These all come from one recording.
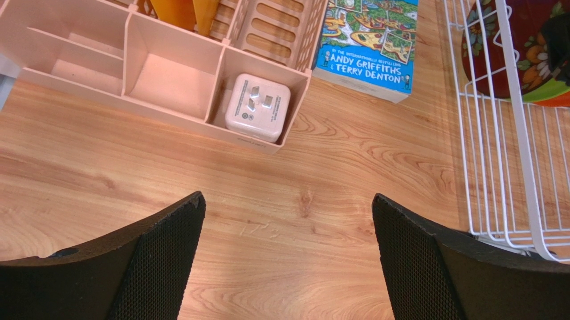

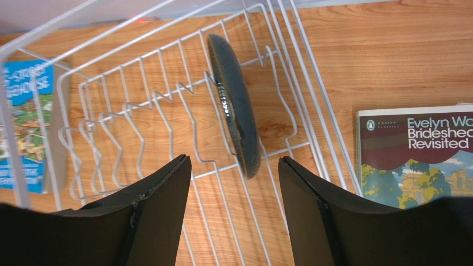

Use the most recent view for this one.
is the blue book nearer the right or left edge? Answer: left
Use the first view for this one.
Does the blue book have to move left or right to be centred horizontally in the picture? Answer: left
